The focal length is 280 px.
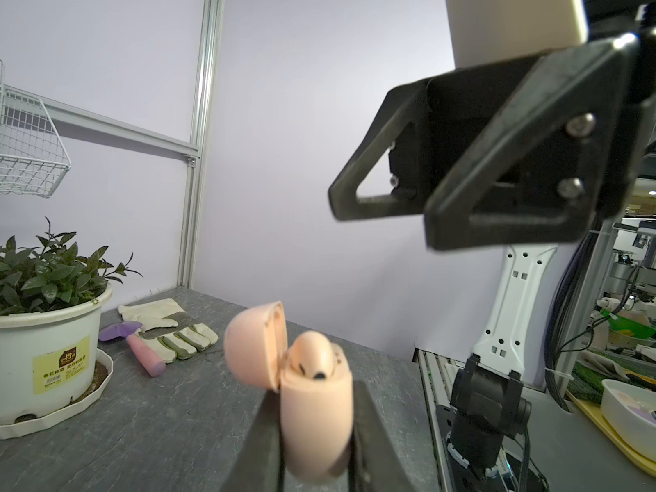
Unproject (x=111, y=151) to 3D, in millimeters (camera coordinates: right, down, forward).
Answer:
(-485, -198, 579)

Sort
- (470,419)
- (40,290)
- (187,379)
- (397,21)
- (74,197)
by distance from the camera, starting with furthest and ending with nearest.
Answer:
1. (397,21)
2. (74,197)
3. (187,379)
4. (470,419)
5. (40,290)

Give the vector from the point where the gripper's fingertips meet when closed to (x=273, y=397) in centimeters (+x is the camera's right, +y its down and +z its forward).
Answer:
(-0.9, -0.7, -1.4)

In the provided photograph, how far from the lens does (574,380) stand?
0.70 meters

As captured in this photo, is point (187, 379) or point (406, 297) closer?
point (187, 379)

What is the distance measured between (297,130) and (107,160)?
0.46 m

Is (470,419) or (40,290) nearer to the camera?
(40,290)

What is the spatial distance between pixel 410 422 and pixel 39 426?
20.56 inches

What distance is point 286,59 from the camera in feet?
2.47

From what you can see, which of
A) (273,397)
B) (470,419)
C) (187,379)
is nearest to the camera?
(273,397)

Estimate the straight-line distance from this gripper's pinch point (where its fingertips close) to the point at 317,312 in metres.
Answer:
0.71

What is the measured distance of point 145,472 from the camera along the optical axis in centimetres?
30.2

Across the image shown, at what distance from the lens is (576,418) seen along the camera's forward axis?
60.0cm

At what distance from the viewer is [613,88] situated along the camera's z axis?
0.08 meters

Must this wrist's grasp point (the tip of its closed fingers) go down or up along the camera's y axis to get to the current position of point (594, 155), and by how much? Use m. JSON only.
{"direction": "up", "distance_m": 0.075}

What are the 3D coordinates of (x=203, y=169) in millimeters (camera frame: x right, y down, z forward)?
(-389, -222, 829)

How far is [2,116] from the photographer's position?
372 mm

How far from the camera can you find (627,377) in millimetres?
724

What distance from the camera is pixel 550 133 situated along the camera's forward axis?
8.6 cm

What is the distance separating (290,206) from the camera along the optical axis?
0.79 m

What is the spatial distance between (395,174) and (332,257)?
0.62 meters

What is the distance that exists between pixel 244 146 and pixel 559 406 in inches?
38.03

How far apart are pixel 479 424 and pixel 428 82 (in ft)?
1.37

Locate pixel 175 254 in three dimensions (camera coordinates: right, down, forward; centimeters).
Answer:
(-47.9, 2.6, 82.9)

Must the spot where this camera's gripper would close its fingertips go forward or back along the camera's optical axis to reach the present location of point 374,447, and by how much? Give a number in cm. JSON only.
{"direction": "back", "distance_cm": 2.8}

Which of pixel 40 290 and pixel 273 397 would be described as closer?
pixel 273 397

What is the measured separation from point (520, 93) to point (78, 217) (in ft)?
2.43
